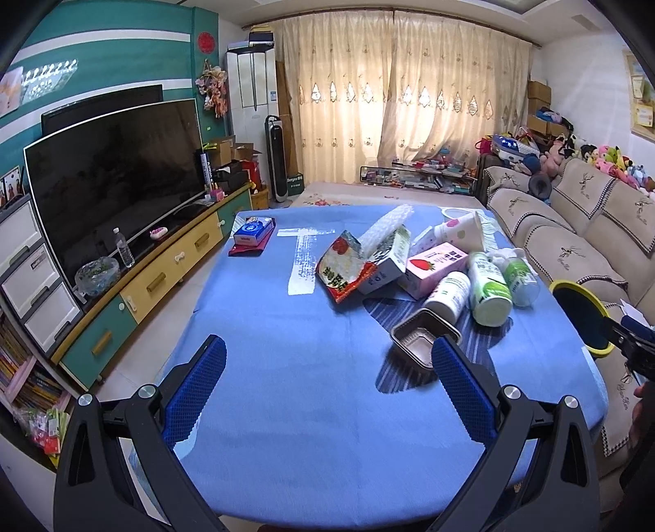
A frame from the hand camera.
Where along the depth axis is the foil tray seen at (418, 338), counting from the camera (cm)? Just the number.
28.4
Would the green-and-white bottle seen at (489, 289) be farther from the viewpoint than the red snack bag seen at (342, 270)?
no
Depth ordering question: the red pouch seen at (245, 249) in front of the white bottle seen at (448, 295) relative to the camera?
no
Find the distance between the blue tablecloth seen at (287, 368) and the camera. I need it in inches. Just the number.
10.3
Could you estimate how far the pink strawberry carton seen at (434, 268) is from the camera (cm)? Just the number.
33.5
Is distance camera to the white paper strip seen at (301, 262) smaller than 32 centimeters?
no
